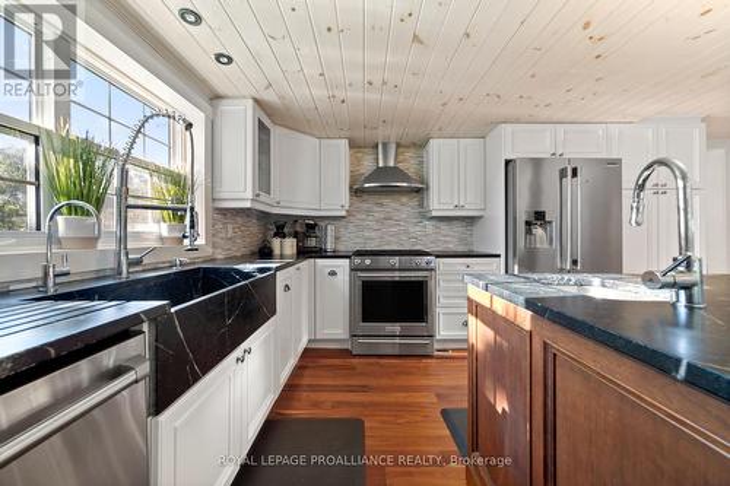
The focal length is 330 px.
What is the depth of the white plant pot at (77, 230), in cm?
130.5
